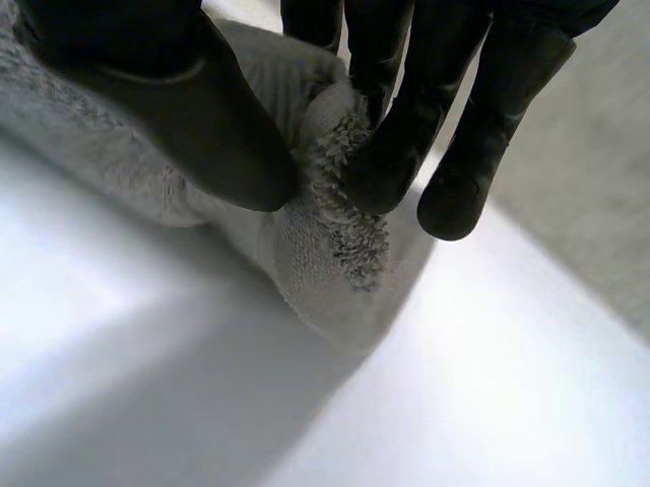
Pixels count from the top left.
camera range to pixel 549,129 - 52.8 cm.
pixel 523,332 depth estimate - 35.8 cm.
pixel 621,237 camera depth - 51.7 cm.
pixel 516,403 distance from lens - 27.8 cm.
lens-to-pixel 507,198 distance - 57.9 cm.
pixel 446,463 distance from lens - 21.0 cm.
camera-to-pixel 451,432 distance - 22.6 cm.
